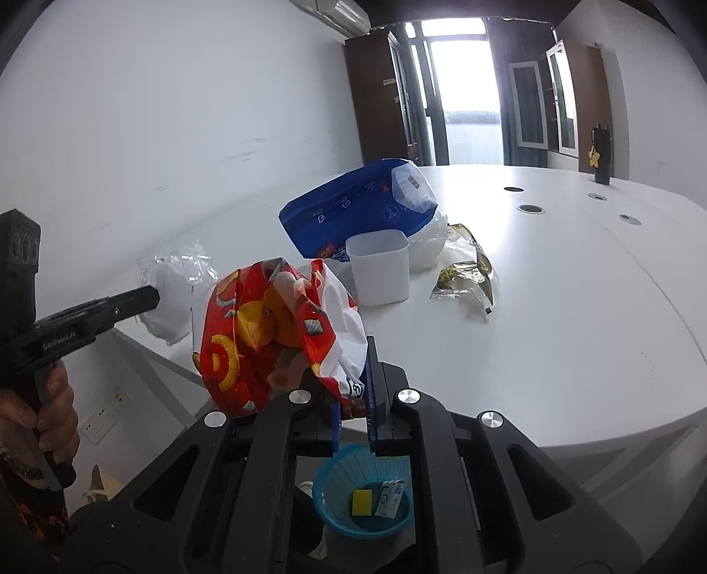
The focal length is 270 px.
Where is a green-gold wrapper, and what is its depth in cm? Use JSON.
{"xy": [468, 273], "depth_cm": 29.0}
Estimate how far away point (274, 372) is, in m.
0.112
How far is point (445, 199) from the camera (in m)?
0.589
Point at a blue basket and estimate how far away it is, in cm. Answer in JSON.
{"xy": [362, 495], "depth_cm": 62.4}
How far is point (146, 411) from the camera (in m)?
0.704
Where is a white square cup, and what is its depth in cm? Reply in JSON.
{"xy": [377, 267], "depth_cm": 25.2}
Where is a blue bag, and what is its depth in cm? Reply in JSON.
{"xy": [353, 208], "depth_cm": 28.8}
